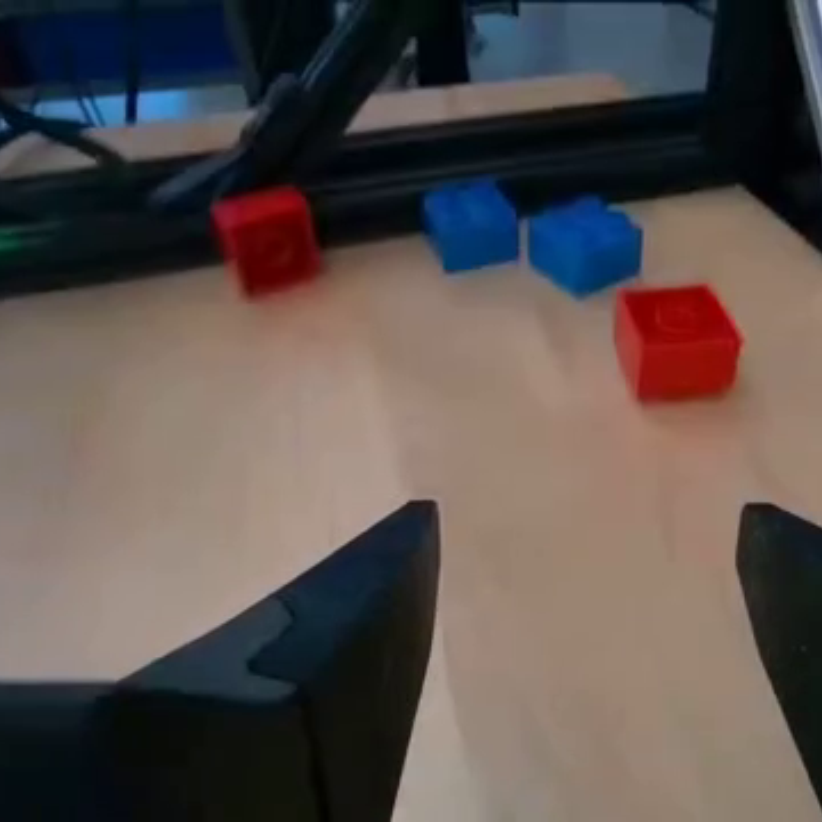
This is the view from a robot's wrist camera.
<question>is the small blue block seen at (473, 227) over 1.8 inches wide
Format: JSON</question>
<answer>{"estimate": false}</answer>
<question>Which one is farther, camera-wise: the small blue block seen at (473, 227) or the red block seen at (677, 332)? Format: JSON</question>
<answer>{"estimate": "small blue block"}</answer>
